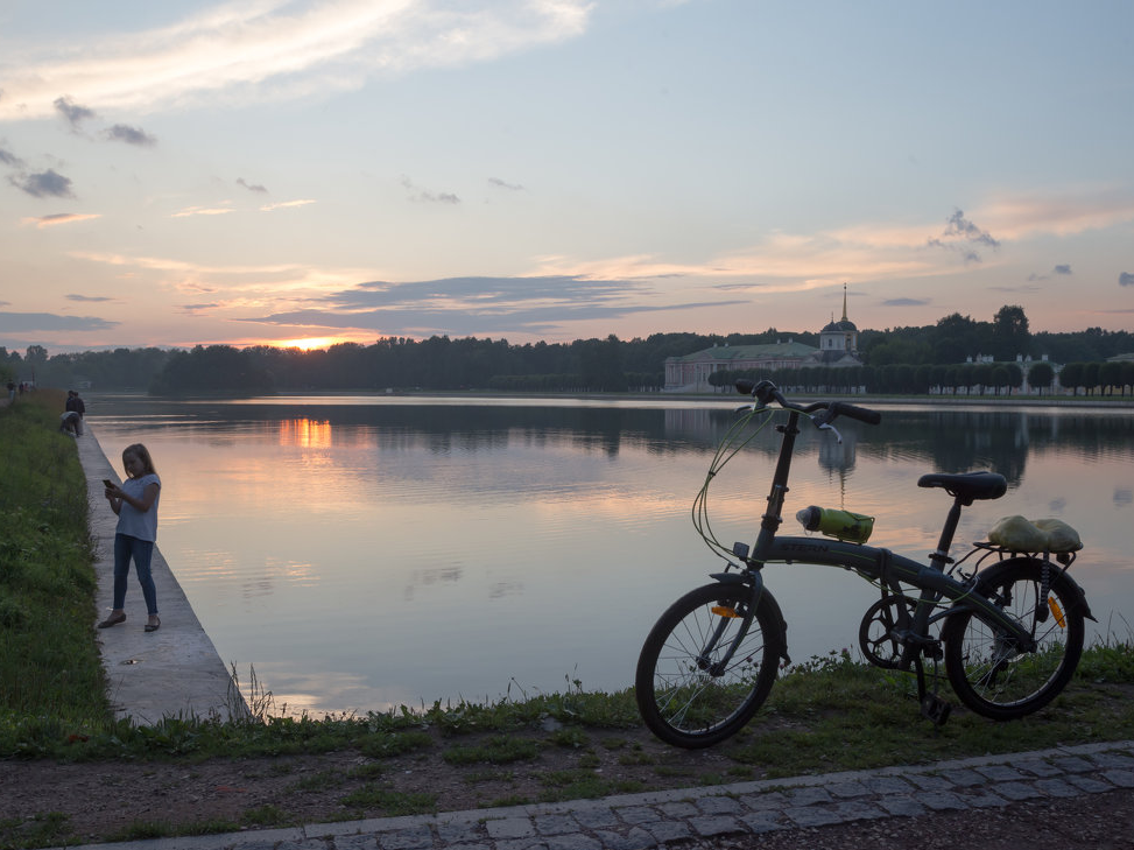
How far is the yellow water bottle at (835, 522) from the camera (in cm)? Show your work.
Opposite edges: (796, 514), (872, 532)
Actual size ≈ 40.3 cm
Apparent size = √((872 − 796)² + (532 − 514)²) = 78 px
Focal length ≈ 1000 px
Depth = focal length × actual size / apparent size = 1000 × 40.3 / 78 = 516.7 cm
